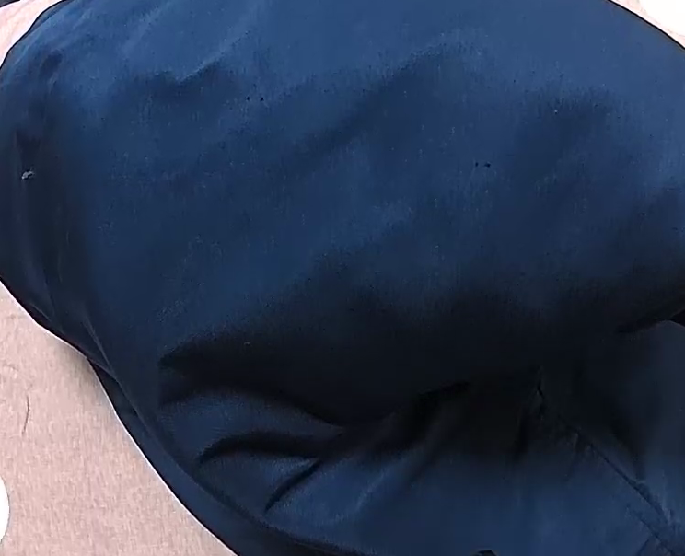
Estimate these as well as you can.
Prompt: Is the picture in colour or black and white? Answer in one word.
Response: Colour

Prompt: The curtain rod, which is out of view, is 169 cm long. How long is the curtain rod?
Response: 169 cm

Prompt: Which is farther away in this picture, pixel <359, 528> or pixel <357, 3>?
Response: pixel <359, 528>

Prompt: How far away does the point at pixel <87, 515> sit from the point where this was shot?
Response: around 10.5 in

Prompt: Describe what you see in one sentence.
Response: A crumpled piece of dark blue fabric, perhaps a garment, fills most of the view and lies on a pale pinkish surface.

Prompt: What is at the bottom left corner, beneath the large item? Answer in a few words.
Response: A pale pinkish surface

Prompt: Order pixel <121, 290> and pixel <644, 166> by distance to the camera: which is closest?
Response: pixel <644, 166>

